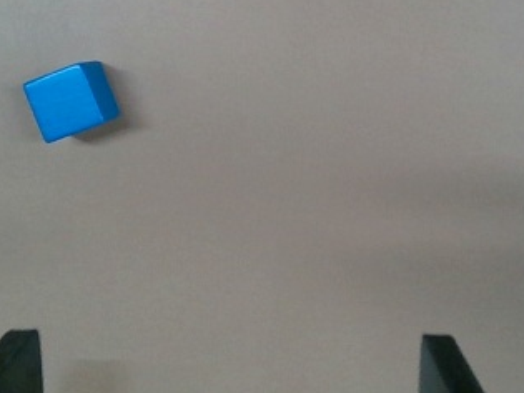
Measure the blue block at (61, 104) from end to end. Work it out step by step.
Physical size ~ 6.5 cm
Edge pixels: (33, 116), (110, 85)
Size in pixels = sqrt((110 - 33)**2 + (116 - 85)**2) = 83 px
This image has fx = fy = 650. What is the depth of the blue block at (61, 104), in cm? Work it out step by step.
Depth = focal length * physical size / size in pixels = 650 * 6.5 / 83 = 50.9 cm
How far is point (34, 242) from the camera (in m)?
0.556
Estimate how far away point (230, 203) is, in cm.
55.0
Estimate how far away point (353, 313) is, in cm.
56.1
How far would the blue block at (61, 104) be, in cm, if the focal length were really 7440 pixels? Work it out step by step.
Depth = focal length * physical size / size in pixels = 7440 * 6.5 / 83 = 582.7 cm
